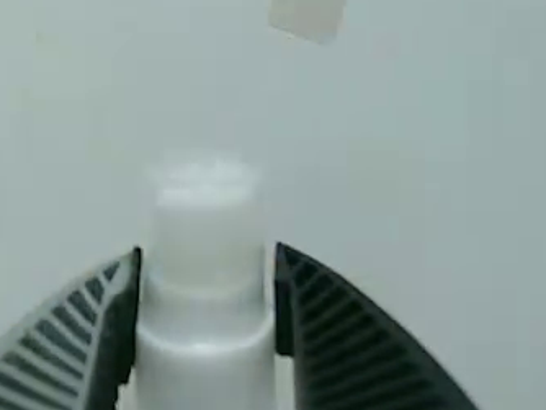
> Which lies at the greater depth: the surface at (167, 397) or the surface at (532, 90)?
The surface at (532, 90)
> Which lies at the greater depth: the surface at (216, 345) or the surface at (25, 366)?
The surface at (216, 345)
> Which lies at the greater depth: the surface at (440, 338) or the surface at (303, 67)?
The surface at (440, 338)
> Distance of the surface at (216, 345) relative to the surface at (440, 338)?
614 mm
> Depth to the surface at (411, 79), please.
620 mm
